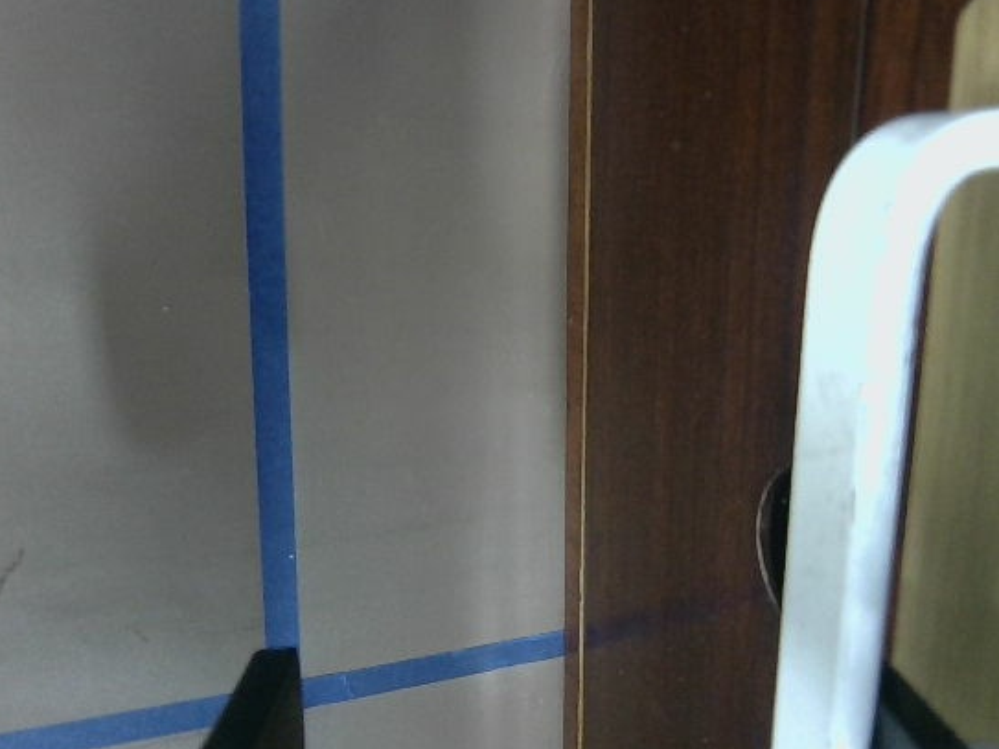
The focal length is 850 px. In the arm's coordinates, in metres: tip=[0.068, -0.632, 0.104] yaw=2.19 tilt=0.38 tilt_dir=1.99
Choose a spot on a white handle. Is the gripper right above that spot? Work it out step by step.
White handle: at (885, 197)
Spot straight below the gripper: (400, 485)
Error right in the image ≈ 0.023 m
Error up in the image ≈ 0.086 m
Image right, in the arm's axes = (cos(yaw), sin(yaw)) = (cos(2.19), sin(2.19)) = (-0.580, 0.814)
Image up, in the arm's axes = (-sin(yaw), cos(yaw)) = (-0.814, -0.580)
Move = error right × image right + error up × image up = 0.023 × (-0.580, 0.814) + 0.086 × (-0.814, -0.580) = (-0.083, -0.031) m
Goal = tip + move = (0.068, -0.632) + (-0.083, -0.031) = (-0.015, -0.663) m
Length of the move = √((-0.083)² + (-0.031)²) = 0.089 m
Lined up (within 0.02 m)? 0.089 ≥ 0.02, so no
